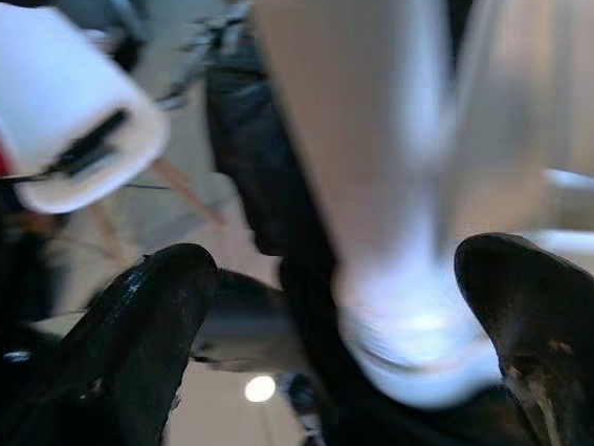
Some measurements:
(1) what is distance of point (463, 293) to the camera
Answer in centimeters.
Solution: 10
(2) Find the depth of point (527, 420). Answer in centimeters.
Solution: 8
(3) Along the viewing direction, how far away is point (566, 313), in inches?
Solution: 3
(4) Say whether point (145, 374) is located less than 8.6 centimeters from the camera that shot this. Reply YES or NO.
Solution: YES
